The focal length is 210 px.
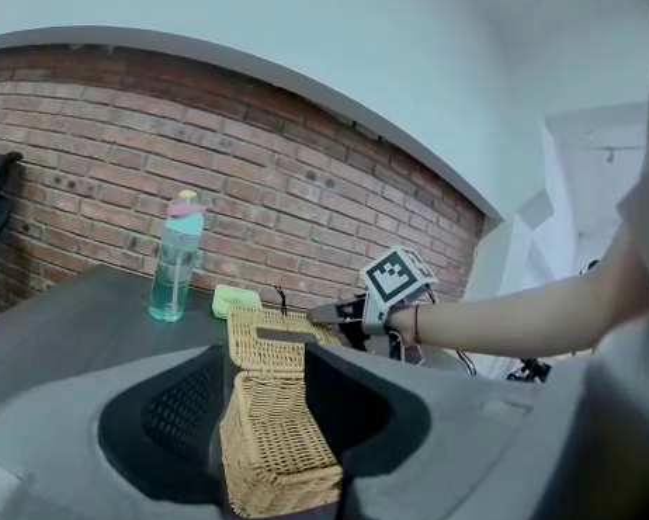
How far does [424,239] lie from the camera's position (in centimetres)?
96.4

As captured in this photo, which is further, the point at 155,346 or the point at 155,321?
the point at 155,321

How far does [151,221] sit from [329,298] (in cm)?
65.5

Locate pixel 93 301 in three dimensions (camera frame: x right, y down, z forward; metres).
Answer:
(-0.462, 0.101, 0.273)

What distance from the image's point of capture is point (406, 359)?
0.934 ft

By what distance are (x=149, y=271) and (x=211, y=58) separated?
0.665m

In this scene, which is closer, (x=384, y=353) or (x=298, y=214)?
(x=384, y=353)

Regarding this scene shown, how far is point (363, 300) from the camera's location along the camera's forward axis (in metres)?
0.312

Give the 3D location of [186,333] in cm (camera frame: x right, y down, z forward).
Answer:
(-26.7, 15.5, 35.4)

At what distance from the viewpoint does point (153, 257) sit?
492 mm

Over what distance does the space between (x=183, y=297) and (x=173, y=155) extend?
41.4 cm

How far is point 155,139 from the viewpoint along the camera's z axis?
42.3 centimetres

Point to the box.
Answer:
[277,447]

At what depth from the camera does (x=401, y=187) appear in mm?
843

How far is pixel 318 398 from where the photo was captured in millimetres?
106

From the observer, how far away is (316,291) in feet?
2.503

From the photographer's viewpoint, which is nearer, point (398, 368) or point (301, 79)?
point (398, 368)

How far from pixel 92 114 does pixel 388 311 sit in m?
0.906
